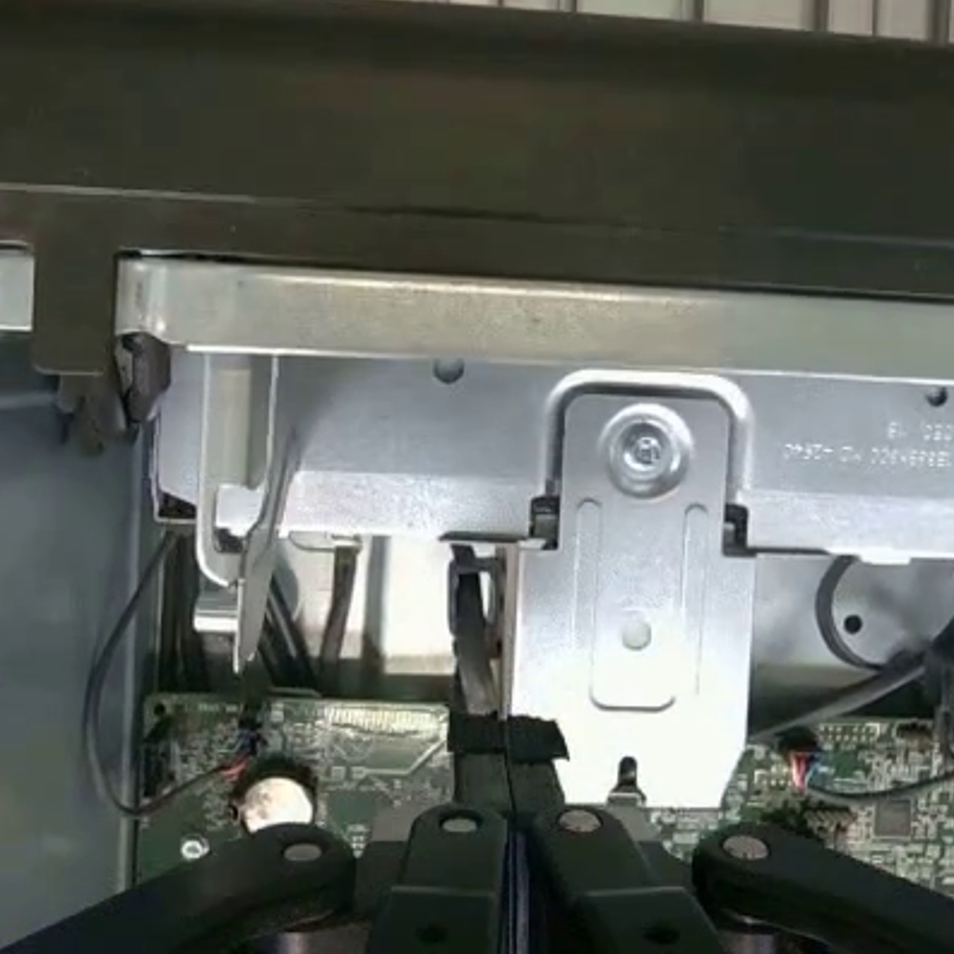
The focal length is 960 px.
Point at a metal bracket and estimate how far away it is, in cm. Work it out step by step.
Location: (633, 616)
Edge pixels: (628, 757), (638, 396)
Apparent size = √((638 − 628)² + (757 − 396)²) = 361 px
Real size ≈ 7.4 cm
Depth = focal length × real size ÷ apparent size = 960 × 7.4 ÷ 361 = 19.7 cm
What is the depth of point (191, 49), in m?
0.120
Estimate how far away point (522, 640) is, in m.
0.194
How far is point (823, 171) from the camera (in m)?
0.124
